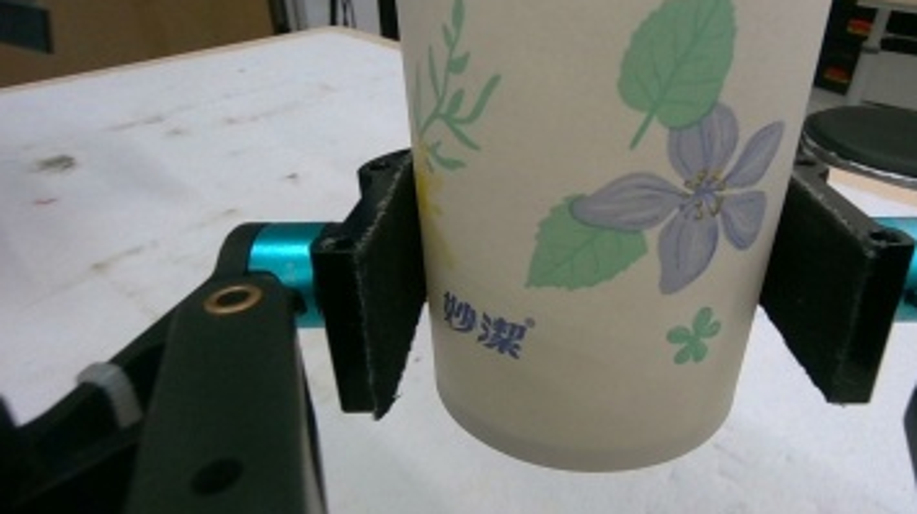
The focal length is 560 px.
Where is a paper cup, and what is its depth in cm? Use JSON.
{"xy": [613, 29], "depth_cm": 6.5}
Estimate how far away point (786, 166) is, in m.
0.082
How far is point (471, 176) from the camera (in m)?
0.078
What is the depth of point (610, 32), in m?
0.065
